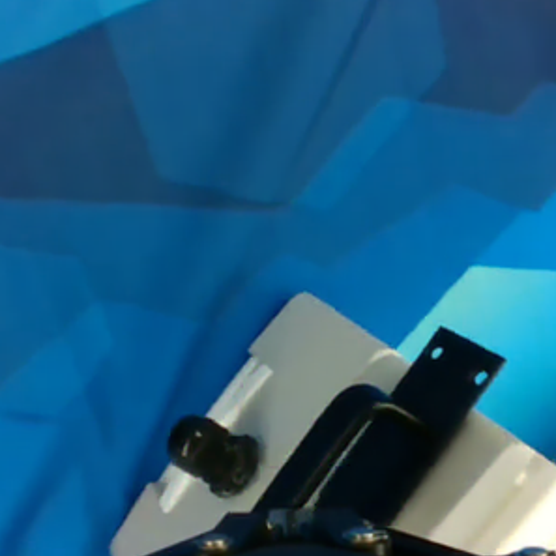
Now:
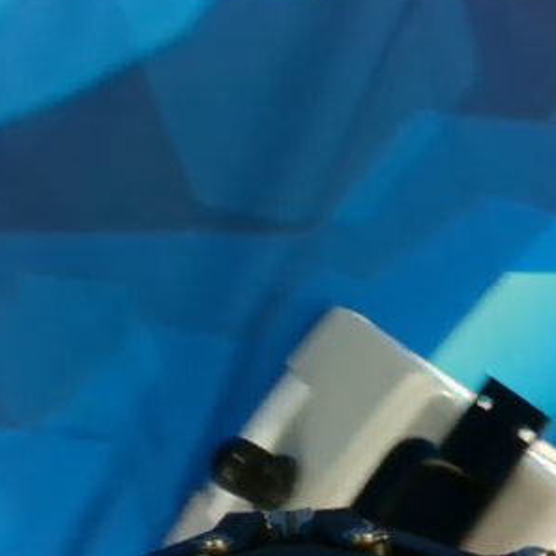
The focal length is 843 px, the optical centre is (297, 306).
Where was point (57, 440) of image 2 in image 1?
[1, 423]
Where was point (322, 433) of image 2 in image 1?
[285, 414]
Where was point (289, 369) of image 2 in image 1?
[250, 357]
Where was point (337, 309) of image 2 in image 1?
[302, 295]
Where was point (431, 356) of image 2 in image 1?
[396, 346]
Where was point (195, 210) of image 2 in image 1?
[157, 183]
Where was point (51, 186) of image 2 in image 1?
[6, 148]
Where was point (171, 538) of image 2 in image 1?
[119, 533]
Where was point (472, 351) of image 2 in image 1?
hidden
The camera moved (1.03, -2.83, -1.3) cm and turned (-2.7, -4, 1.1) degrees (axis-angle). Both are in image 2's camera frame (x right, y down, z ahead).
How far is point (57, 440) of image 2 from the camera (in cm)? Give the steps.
Same point in image 1: (1, 423)
Lens distortion: small
With the camera's turn undone = (1, 423) rotated by (2.7, 4, -1.1) degrees = (69, 386)
Shift in y = 386 - 440 = -54 px
Pixels from centre = 386 - 306 = 80 px
Depth = (focal length * move down - pixels from centre * move ahead) / shift = (843 * (-2.83) - 80 * (-1.3)) / (-54) = (-2385.69 - (-104)) / (-54) = -2281.69 / (-54) = 42.3 cm
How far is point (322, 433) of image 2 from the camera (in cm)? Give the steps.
Same point in image 1: (285, 414)
Lens distortion: small
With the camera's turn undone = (285, 414) rotated by (2.7, 4, -1.1) degrees = (346, 374)
Shift in y = 374 - 433 = -59 px
Pixels from centre = 374 - 306 = 68 px
Depth = (focal length * move down - pixels from centre * move ahead) / shift = (843 * (-2.83) - 68 * (-1.3)) / (-59) = (-2385.69 - (-88.4)) / (-59) = -2297.29 / (-59) = 38.9 cm
